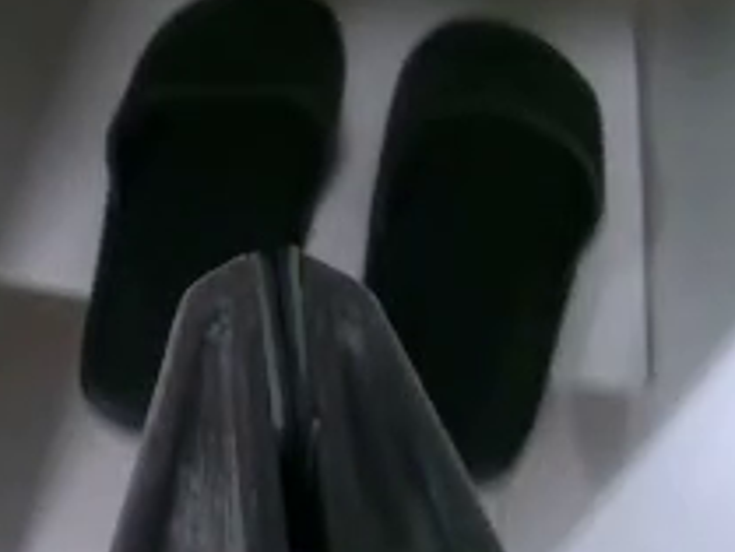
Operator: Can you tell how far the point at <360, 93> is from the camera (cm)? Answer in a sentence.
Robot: The depth of the point at <360, 93> is 51.7 centimetres.
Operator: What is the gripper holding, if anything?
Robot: Nothing that can be seen
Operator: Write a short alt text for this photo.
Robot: A gripper's grey jaws reach over a pair of dark slip-on slippers lying on a pale surface.
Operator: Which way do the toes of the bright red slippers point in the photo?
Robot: The slippers are black, not red, and their toes point toward the top of the photo.
